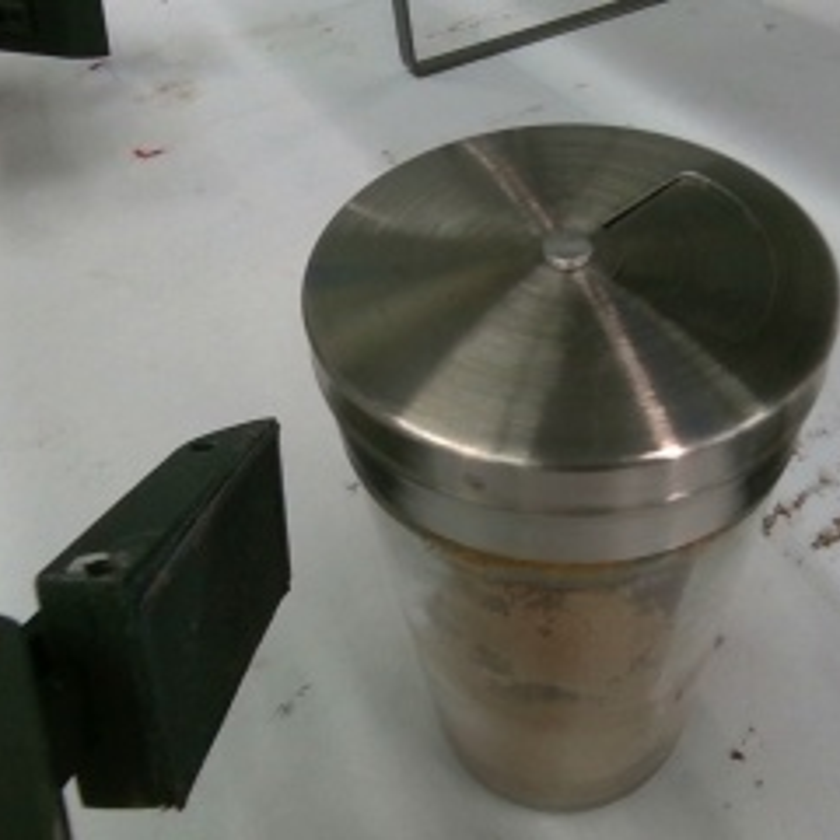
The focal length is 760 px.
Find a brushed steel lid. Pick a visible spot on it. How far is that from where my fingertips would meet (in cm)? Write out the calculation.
Where the fingertips would meet: at (558, 477), depth ≈ 11.2 cm
Brushed steel lid: at (575, 292), depth ≈ 6.8 cm
Ahead = object depth − fingertip depth = 6.8 − 11.2 = -4.4 cm
Right of the fingertips ≈ -0.2 cm
Down from the fingertips ≈ -2.0 cm
Total distance = √(ahead² + right² + down²) = √((-4.4)² + (-0.2)² + (-2.0)²) = 4.8 cm
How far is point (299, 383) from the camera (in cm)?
20.4
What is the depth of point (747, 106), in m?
0.291
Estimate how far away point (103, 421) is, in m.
0.198
